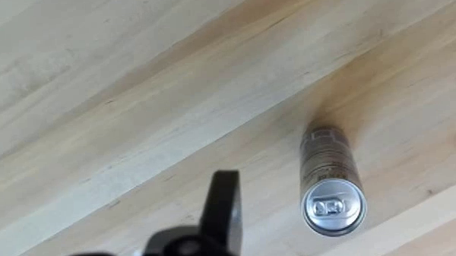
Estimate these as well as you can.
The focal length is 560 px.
What's the minimum gripper opening that fits around the can (inches)? Number only.

1.8

Camera-to-can range (inches)? Number only.

16.8

